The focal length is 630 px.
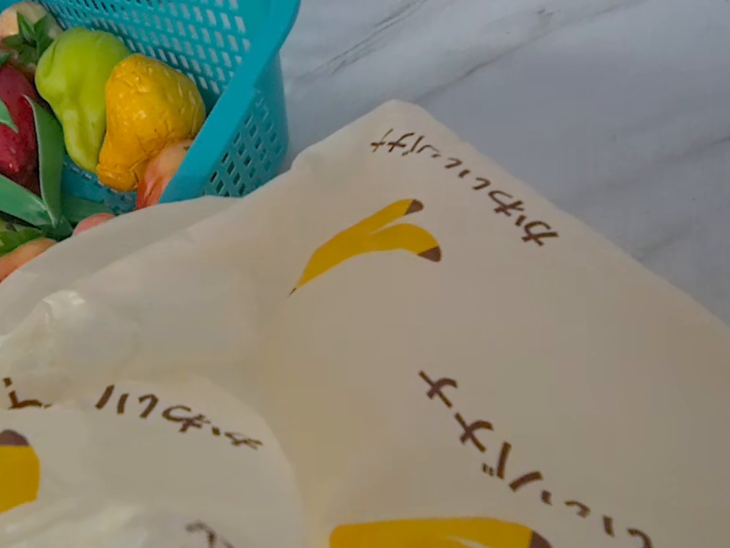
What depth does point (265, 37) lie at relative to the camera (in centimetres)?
27.7

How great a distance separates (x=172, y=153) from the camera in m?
0.33

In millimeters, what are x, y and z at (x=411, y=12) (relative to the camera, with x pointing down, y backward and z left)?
(-142, -392, -22)

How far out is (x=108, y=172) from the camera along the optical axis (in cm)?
37.5

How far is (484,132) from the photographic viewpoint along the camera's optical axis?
1.164 feet

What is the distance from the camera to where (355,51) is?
393 millimetres

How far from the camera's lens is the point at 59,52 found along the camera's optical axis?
368 millimetres

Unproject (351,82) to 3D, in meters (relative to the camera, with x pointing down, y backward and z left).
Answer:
(-0.105, -0.386, 0.011)

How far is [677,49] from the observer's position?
34.6 centimetres

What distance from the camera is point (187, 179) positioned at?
261mm

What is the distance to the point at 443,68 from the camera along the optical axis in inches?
14.69

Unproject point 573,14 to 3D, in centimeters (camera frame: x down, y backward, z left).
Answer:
(-12.2, -36.6, -9.7)
